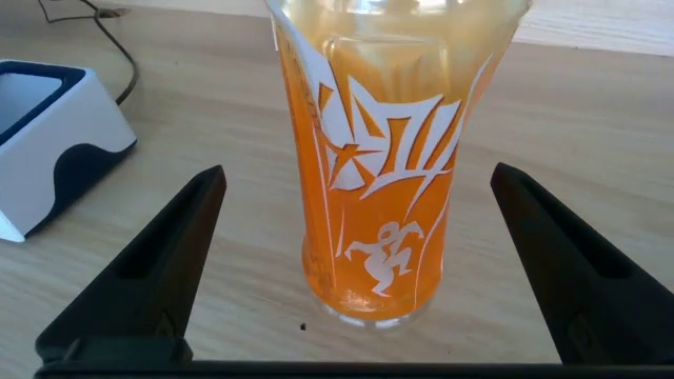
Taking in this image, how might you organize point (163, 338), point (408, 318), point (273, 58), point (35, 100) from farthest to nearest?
point (273, 58)
point (35, 100)
point (408, 318)
point (163, 338)

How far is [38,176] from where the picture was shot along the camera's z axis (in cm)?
21.4

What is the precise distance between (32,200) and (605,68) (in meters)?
0.49

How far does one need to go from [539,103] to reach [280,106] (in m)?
0.23

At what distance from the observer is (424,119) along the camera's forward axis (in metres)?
0.09

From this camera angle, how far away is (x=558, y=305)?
8.6cm

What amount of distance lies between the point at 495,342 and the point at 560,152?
6.54 inches

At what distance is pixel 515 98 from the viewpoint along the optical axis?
30.4cm

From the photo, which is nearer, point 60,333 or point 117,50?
point 60,333

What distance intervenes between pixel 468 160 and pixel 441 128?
0.17 meters

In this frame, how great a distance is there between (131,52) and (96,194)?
0.801ft

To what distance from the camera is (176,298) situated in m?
0.08

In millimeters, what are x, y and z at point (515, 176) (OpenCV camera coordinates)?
(58, -5, 112)

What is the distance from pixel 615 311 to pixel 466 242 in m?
0.13

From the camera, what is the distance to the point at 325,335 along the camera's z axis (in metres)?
0.16

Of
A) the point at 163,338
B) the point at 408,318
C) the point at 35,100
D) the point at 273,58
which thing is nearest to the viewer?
the point at 163,338

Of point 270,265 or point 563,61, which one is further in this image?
point 563,61

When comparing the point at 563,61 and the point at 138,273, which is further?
the point at 563,61

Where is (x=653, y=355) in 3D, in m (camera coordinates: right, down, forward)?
(0.057, 0.029, 0.062)

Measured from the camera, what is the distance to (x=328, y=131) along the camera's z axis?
9.4 cm

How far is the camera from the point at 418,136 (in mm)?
91

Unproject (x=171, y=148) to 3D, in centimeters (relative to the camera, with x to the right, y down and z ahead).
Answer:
(-13.1, -3.3, 27.1)

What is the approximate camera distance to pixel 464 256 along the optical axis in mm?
193
